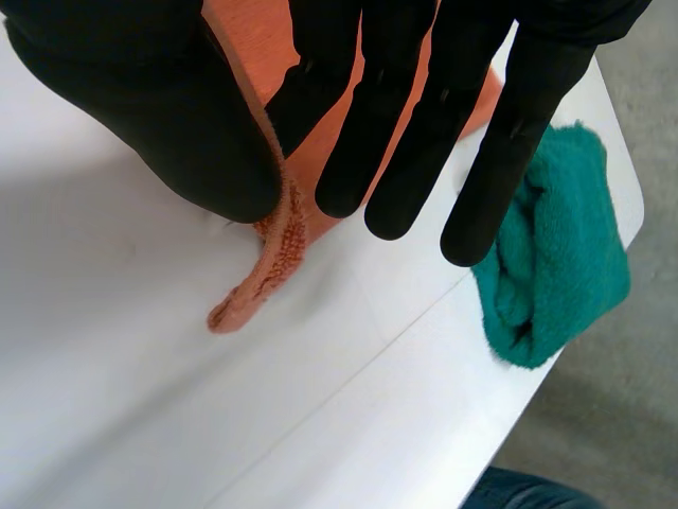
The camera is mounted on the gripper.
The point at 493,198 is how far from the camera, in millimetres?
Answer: Approximately 119mm.
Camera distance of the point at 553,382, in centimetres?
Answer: Approximately 87.0cm.
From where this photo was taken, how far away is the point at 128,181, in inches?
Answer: Approximately 6.9in.
